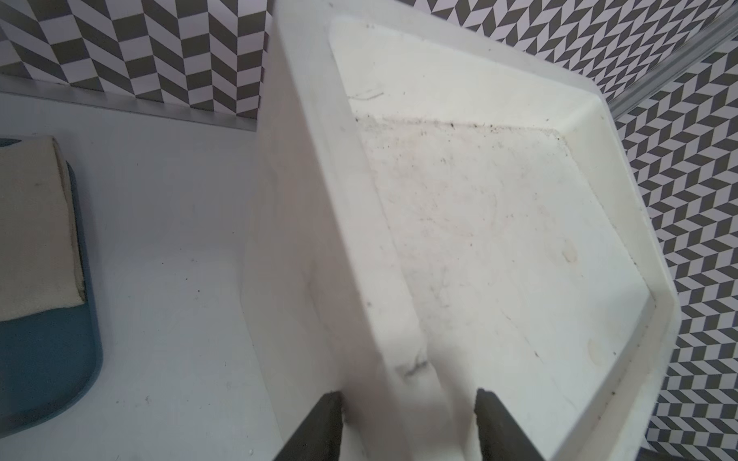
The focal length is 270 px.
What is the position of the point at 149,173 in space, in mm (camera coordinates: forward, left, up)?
(327, 238, 57)

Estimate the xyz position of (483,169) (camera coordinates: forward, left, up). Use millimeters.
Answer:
(160, -70, 34)

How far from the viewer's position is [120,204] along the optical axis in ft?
0.986

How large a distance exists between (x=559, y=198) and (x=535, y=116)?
59mm

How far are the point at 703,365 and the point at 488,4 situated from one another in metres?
0.731

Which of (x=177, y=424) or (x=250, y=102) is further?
(x=250, y=102)

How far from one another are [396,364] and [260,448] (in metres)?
0.268

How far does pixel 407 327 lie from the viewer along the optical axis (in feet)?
0.244

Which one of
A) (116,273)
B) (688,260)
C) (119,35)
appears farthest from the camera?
(688,260)

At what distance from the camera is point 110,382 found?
0.790ft

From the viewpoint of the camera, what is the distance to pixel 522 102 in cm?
16.9

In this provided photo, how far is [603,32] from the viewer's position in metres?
0.428

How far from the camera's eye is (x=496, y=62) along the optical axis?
132mm

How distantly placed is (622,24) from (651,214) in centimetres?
35.7

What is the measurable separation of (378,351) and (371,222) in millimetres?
34

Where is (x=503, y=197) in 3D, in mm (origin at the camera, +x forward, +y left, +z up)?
(159, -82, 19)

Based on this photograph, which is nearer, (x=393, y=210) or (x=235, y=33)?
(x=393, y=210)

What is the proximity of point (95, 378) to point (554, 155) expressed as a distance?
0.401 metres

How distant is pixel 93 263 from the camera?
0.270 metres

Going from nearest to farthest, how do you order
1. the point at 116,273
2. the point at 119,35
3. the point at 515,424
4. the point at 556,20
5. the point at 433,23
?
the point at 515,424
the point at 433,23
the point at 116,273
the point at 119,35
the point at 556,20

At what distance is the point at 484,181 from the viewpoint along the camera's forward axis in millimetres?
157

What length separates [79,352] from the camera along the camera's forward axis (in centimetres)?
24.0
